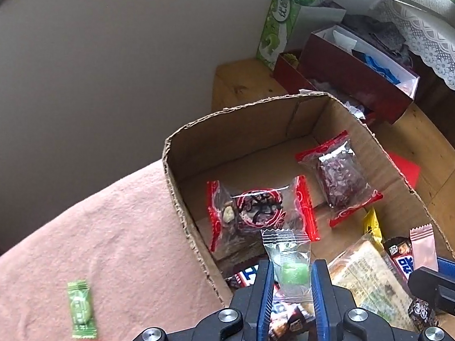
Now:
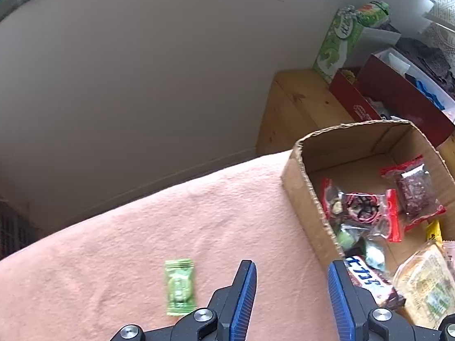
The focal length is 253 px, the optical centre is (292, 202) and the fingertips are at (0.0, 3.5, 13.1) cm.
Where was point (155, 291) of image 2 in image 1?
[63, 314]
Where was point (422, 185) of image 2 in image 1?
[347, 168]
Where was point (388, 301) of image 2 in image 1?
[289, 323]
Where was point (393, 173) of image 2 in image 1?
[311, 158]
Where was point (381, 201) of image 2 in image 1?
[284, 195]
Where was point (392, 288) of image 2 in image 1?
[295, 307]
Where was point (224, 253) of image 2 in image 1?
[117, 272]
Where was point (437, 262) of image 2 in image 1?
[369, 266]
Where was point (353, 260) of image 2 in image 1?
[253, 271]
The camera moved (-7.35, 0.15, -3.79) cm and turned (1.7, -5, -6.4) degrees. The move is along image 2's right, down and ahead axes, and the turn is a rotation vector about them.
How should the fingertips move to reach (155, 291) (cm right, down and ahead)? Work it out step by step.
In image 1: (63, 314)
Lens distortion: too large to triangulate
Depth ≈ 17.8 cm
Right of the camera ≈ -11.4 cm
Down from the camera ≈ 7.4 cm
From the fingertips = (right, down, depth) - fingertips = (-11.4, 7.4, 17.8) - (0.0, 3.5, 13.1) = (-11.4, 3.9, 4.7) cm
Between the fingers? no
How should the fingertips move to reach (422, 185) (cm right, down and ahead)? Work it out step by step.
In image 1: (347, 168)
Lens distortion: too large to triangulate
Depth ≈ 24.8 cm
Right of the camera ≈ 14.2 cm
Down from the camera ≈ -1.8 cm
From the fingertips = (right, down, depth) - fingertips = (14.2, -1.8, 24.8) - (0.0, 3.5, 13.1) = (14.2, -5.3, 11.7) cm
Between the fingers? no
